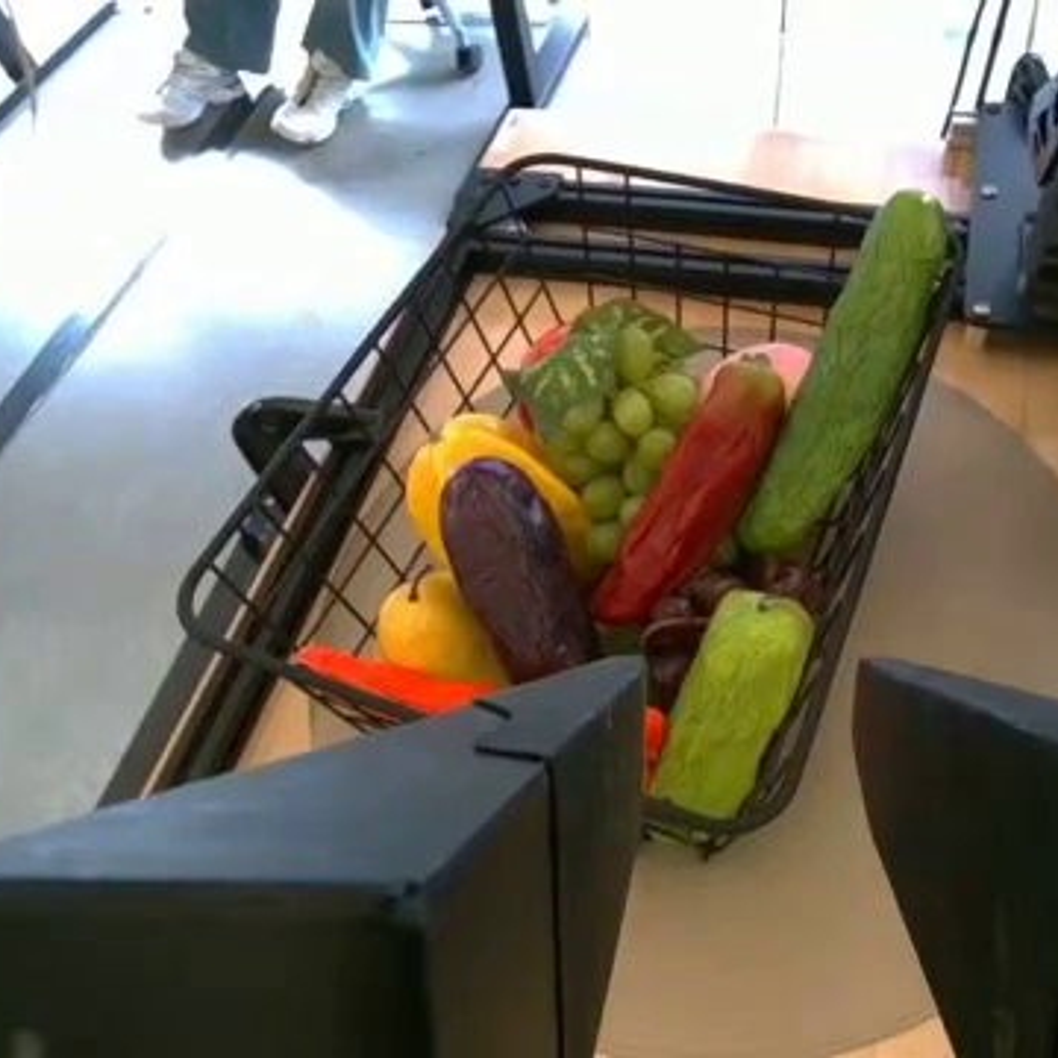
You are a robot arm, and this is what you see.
Input: Edge to edge, how wide is the red pepper at (683, 524)? Measure in cm. Tell me briefly.
Output: About 3.7 centimeters.
Input: How far does the red pepper at (683, 524) extend at its longest? Measure in cm. Answer in a sentence.
Output: My estimate is 12.4 centimeters.
Input: how far the eggplant at (501, 530) from the red pepper at (683, 524)
Measure in cm. Tell me briefly.
Output: ~7.3 centimeters
Input: Let me know the depth of the red pepper at (683, 524). Measure in cm. Answer in a sentence.
Output: Its depth is about 37.8 centimeters.
